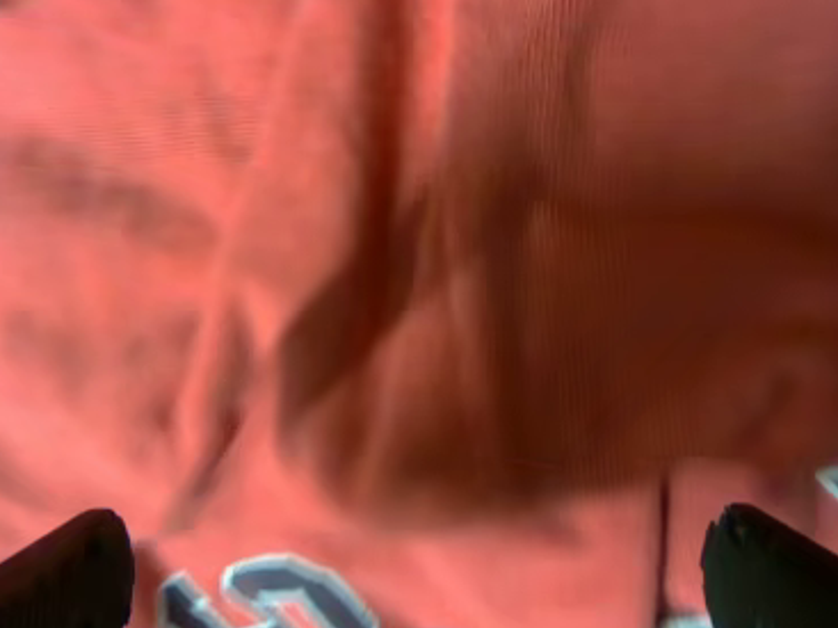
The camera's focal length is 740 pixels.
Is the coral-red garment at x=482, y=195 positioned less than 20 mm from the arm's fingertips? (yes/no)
no
